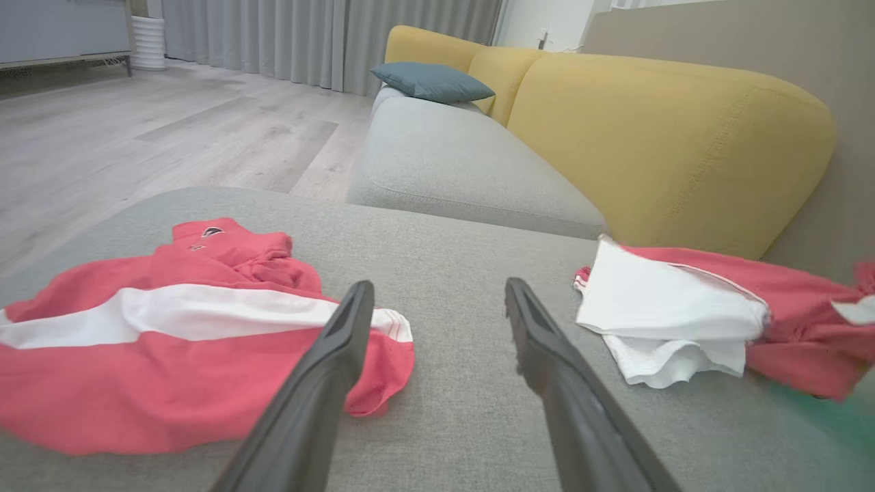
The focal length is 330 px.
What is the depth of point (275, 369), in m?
0.173
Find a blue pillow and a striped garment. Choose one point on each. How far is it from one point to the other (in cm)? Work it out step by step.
Blue pillow: at (431, 80), depth ≈ 156.0 cm
Striped garment: at (165, 341), depth ≈ 16.0 cm
Gap across the image ≈ 89.8 cm
Depth gap = 156.0 - 16.0 = 140.0 cm
Straight-line distance = √(gap across the image² + depth gap²) = √(89.8² + 140.0²) = 166.3 cm
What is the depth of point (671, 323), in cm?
26.2
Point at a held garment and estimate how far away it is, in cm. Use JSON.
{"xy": [684, 307], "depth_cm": 27.1}
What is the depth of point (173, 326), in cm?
16.7
